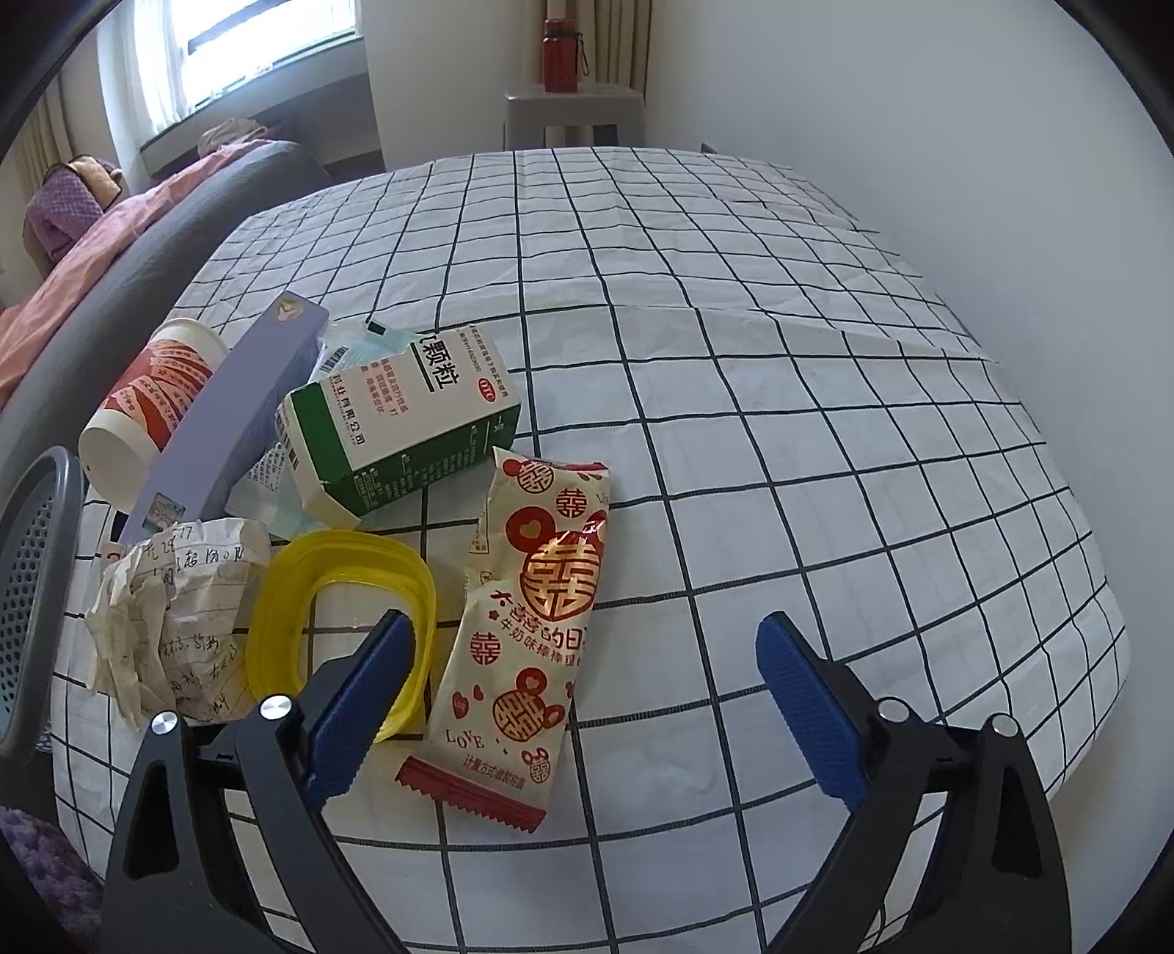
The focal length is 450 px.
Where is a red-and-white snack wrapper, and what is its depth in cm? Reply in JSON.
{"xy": [486, 756], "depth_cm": 10.7}
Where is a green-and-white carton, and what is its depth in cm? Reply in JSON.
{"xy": [368, 435], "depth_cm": 13.4}
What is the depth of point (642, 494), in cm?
17.3
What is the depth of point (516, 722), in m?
0.114
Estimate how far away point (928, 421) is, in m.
0.201
